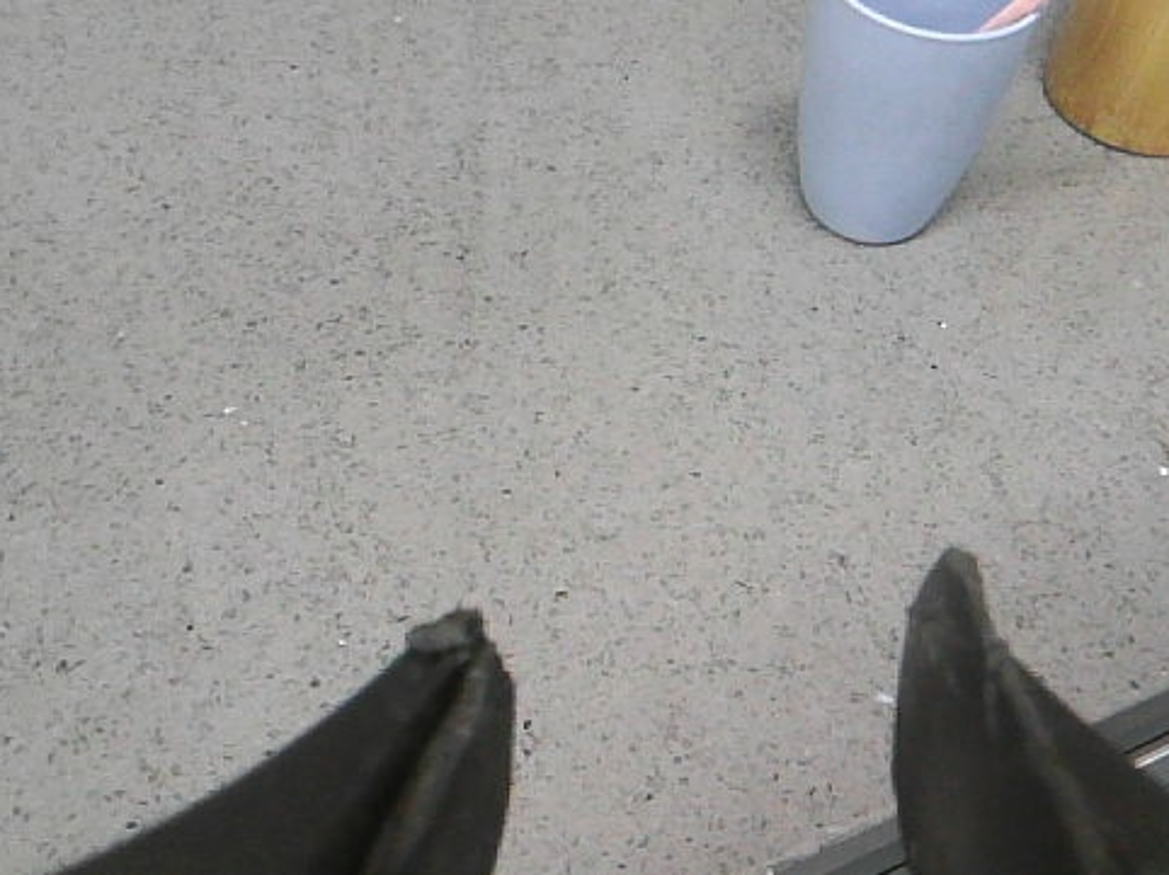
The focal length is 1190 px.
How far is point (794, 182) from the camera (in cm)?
47.8
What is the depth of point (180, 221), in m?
0.431
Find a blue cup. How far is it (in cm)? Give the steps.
Location: (903, 78)
Endpoints: (805, 59), (1007, 86)
Size in pixels = √((1007 - 805)² + (86 - 59)²) = 204 px
Real size ≈ 6.9 cm
Distance from the camera = focal length · real size / size in pixels = 1190 · 6.9 / 204 = 40.2 cm
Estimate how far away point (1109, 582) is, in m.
0.384
